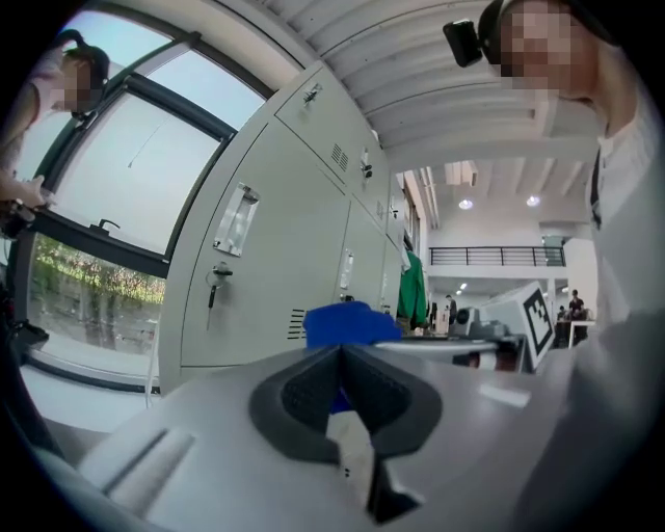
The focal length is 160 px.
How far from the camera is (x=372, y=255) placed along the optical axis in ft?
1.832

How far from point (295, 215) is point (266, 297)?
6.42 inches

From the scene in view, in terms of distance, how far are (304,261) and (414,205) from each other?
17.881 ft

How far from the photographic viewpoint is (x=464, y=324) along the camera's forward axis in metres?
0.132

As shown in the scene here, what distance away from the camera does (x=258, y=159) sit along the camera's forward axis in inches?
8.77

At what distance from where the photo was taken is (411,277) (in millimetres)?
1463

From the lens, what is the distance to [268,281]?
25.2 cm

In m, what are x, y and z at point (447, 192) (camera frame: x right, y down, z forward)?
(3.640, -2.373, 4.140)

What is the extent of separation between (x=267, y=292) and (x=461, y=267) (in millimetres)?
6338

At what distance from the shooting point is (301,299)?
30.7 cm

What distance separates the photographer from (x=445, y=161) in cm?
128.5

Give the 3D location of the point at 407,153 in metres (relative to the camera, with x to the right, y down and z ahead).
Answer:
(0.823, -1.269, 1.439)

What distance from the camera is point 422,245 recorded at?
507.9 cm

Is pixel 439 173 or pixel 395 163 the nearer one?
pixel 395 163

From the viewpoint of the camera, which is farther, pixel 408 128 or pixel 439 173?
pixel 439 173

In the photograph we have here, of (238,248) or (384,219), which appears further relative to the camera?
(384,219)

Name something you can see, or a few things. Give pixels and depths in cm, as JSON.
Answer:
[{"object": "cloth", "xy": [348, 323], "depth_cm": 11.0}]

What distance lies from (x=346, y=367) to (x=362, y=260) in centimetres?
42.0
